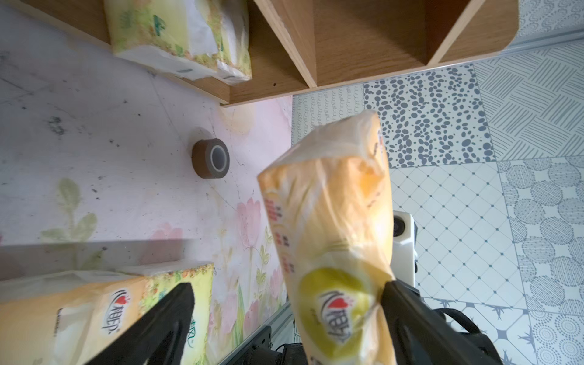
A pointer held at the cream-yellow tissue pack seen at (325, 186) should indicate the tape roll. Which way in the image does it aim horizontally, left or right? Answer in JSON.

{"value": "left"}

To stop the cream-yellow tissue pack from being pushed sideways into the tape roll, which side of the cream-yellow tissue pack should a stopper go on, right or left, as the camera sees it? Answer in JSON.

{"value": "left"}

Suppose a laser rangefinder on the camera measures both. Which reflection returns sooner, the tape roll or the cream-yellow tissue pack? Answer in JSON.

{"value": "the cream-yellow tissue pack"}

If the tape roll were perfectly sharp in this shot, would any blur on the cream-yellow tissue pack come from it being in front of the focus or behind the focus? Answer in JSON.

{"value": "in front of the focus"}

